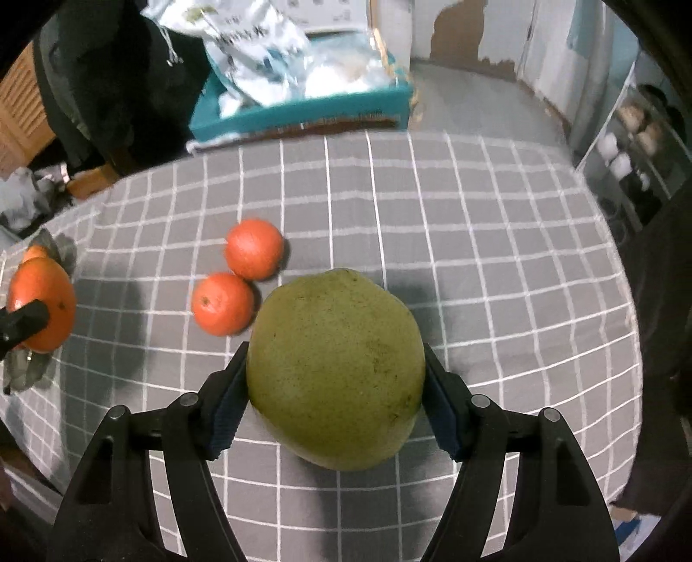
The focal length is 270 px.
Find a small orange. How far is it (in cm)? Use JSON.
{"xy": [253, 250], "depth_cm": 17.5}
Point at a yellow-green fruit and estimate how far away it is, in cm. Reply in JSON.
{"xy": [337, 358], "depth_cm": 8.1}
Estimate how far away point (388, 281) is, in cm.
19.9
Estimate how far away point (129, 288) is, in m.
0.205
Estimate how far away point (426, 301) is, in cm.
19.1
